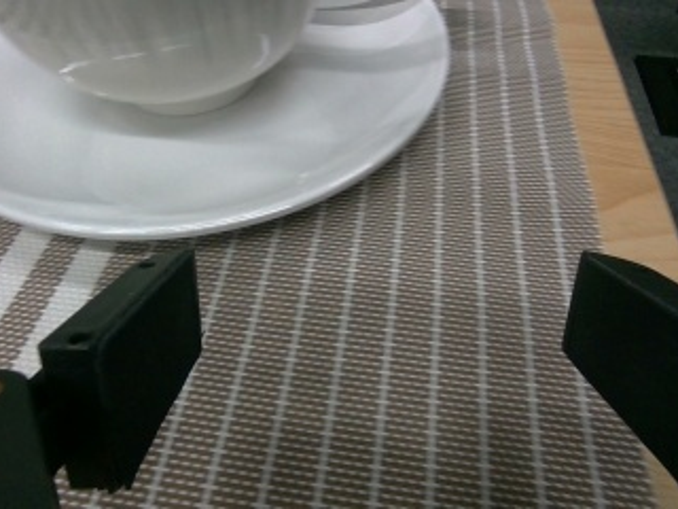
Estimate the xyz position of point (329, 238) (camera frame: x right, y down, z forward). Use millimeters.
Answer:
(-3, -5, 148)

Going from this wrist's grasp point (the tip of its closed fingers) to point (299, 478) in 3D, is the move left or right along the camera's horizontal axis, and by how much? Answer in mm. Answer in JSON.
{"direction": "left", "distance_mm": 17}

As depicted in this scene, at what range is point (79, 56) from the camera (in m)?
0.126

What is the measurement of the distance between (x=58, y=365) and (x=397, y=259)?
0.328 feet

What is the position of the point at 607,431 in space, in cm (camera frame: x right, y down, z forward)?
(6.7, 4.4, 11.4)

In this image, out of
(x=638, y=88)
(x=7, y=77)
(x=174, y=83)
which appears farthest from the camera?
(x=638, y=88)

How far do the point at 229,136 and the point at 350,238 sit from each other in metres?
0.063

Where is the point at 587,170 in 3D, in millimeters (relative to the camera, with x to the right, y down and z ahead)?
(89, -30, 165)

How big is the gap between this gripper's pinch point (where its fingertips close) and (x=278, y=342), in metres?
0.035

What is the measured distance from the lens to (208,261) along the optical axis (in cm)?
14.4

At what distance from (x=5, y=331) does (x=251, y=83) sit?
4.70 inches

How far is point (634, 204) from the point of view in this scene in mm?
156

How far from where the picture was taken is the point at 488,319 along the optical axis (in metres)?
0.132

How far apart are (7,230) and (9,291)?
2.6 cm

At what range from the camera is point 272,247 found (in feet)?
0.481

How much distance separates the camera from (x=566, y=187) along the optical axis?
0.160m

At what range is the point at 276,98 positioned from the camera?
0.600ft

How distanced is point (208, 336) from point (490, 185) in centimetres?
10.6

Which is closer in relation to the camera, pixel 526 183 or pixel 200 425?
pixel 200 425

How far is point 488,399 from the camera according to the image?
0.390 feet

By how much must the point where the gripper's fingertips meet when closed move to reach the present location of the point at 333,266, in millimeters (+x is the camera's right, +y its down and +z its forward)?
(-10, -3, 30)

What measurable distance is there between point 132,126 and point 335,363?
0.120 m

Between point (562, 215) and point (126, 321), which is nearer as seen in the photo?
point (126, 321)

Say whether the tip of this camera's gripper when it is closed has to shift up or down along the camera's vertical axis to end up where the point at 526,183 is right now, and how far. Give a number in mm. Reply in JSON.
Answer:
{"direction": "up", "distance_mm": 31}

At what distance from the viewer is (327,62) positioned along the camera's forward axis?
0.195 m

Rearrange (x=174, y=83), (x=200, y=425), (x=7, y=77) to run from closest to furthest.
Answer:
(x=200, y=425) → (x=174, y=83) → (x=7, y=77)

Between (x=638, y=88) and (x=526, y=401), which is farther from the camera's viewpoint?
(x=638, y=88)
